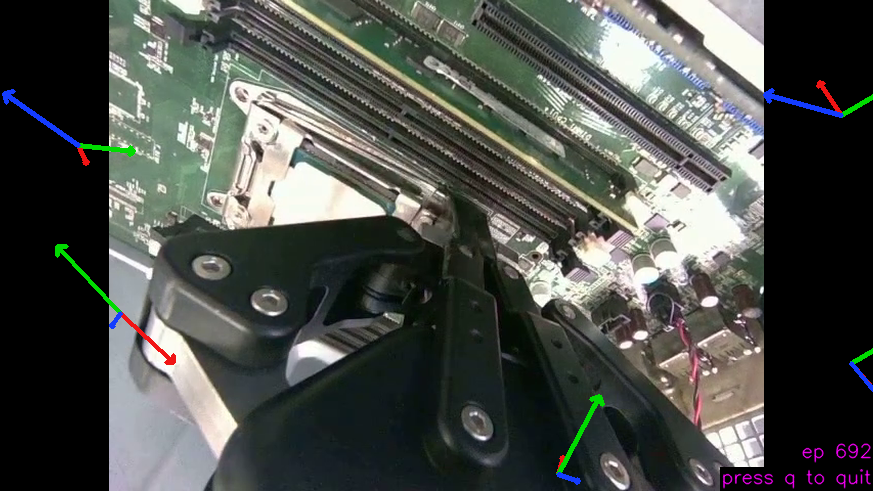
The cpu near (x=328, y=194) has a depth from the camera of 16 centimetres.
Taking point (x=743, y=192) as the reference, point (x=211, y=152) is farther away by 3 centimetres.
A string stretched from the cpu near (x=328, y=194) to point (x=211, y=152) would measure 5 centimetres.
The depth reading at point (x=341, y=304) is 11 centimetres.
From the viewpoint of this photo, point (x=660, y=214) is 14 centimetres away.
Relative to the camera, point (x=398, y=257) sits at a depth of 11 centimetres.
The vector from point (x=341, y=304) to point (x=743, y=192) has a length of 13 centimetres.
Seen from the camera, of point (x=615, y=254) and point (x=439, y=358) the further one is point (x=615, y=254).
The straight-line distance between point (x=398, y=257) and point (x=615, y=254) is 10 centimetres.
